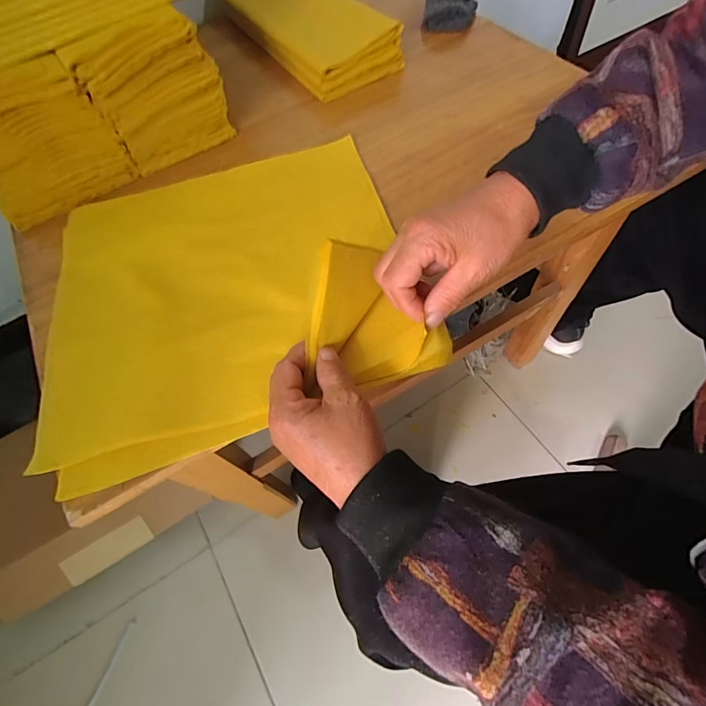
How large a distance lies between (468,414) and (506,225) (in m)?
0.569

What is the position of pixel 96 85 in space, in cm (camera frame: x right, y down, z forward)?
(-24.4, -25.3, 37.3)

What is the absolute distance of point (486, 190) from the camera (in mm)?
260

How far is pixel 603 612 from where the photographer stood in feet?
0.589

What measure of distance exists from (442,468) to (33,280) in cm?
64.9

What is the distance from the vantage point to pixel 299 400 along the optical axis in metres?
0.261

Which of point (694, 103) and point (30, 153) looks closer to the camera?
point (694, 103)

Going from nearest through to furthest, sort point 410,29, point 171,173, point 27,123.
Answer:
point 27,123 < point 171,173 < point 410,29

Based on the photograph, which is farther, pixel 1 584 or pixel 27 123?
pixel 1 584

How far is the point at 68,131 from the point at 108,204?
71 mm

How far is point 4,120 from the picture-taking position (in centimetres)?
35.2

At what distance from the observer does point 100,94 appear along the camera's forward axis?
0.380 metres

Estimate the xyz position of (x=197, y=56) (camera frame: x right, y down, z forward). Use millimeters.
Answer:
(-159, -303, 403)

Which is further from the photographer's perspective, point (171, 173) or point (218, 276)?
point (171, 173)

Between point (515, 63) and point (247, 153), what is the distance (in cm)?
35.6

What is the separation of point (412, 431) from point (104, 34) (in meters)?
0.690

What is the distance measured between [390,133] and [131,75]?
0.267 meters

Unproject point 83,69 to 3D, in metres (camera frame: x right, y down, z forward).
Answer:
(-0.247, -0.260, 0.361)

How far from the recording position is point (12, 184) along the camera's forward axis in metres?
0.396

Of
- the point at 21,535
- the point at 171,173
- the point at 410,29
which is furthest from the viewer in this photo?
the point at 21,535

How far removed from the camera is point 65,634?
2.160ft

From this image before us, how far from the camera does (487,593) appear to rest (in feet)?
0.636

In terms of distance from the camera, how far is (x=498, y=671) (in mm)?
175
